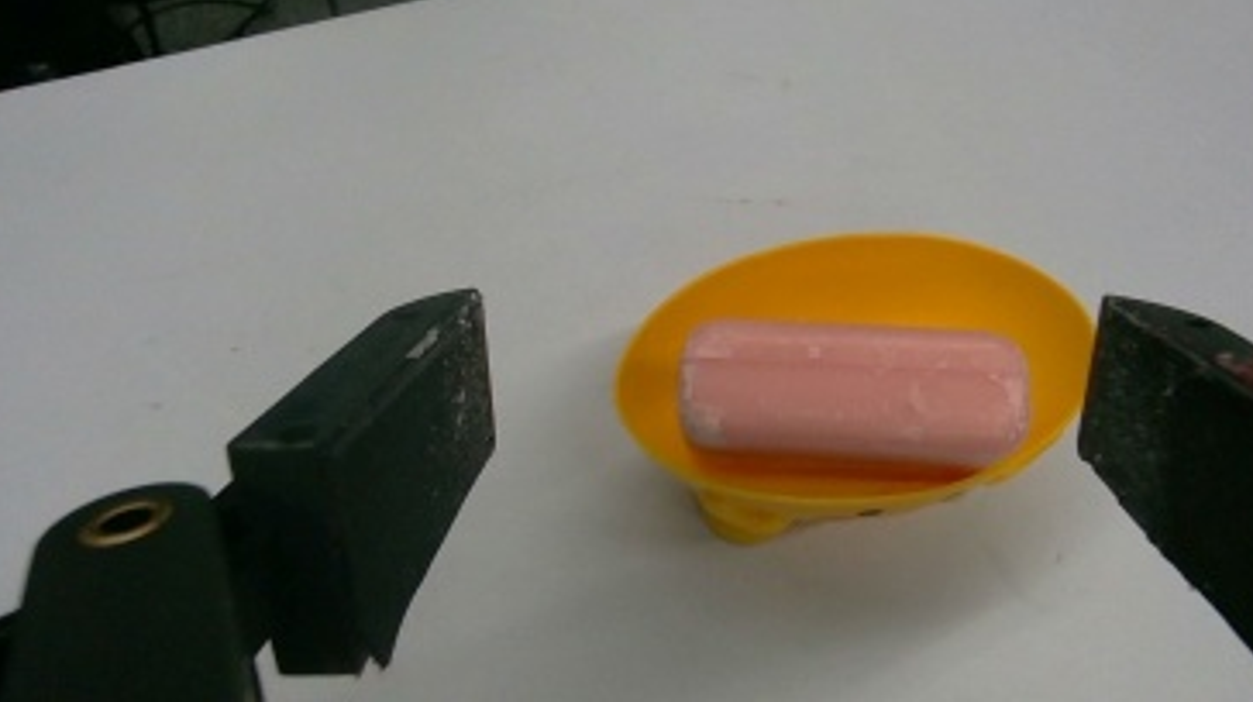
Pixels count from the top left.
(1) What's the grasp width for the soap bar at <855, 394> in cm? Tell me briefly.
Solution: Around 2.9 centimeters, I'd say.
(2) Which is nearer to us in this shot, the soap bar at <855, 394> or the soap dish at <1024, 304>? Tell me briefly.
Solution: The soap bar is in front.
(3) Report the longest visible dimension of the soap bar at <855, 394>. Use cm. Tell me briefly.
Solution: It measures roughly 7.4 centimeters.
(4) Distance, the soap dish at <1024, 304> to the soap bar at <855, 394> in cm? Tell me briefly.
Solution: I get 7.4 centimeters.
